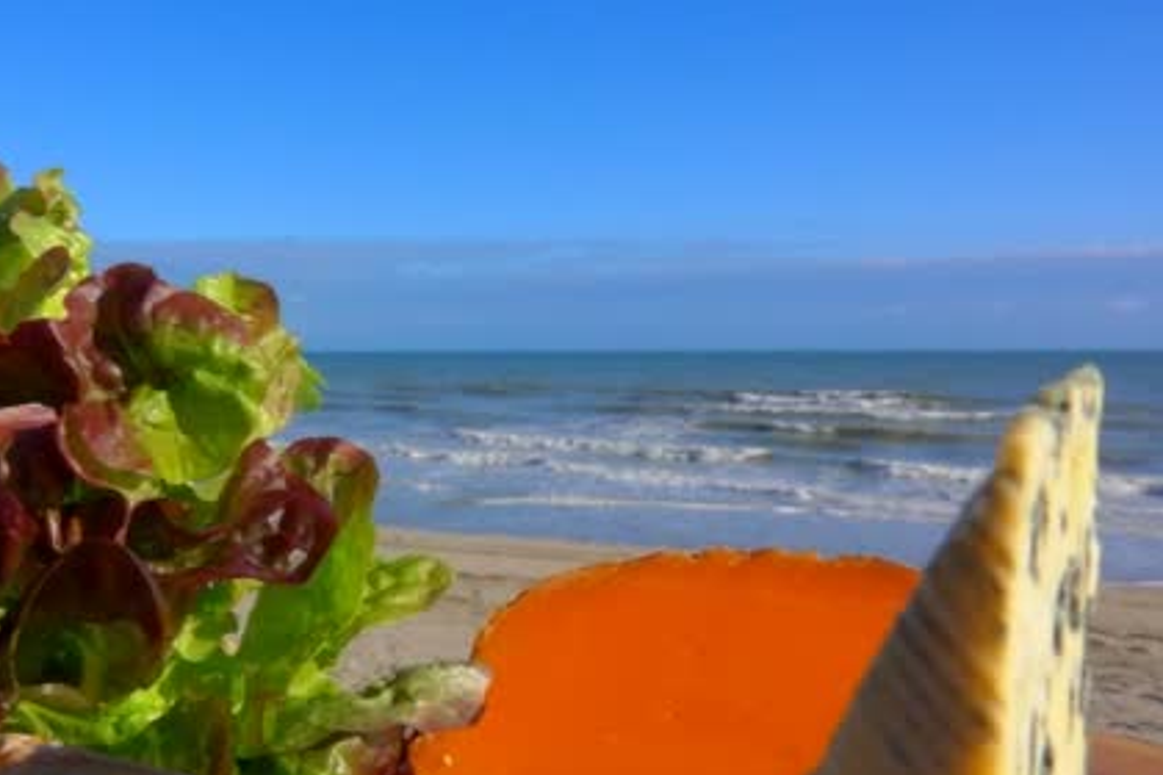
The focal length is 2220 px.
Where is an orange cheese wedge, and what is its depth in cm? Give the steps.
Pixel: (671, 690)
Endpoints: (416, 768), (898, 613)
Size in pixels = √((898 − 416)² + (768 − 613)²) = 506 px
Real size ≈ 15.5 cm
Depth = focal length × real size / size in pixels = 2220 × 15.5 / 506 = 68.0 cm
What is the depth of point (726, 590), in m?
0.700
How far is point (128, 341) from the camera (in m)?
0.600
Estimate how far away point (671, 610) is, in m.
0.696
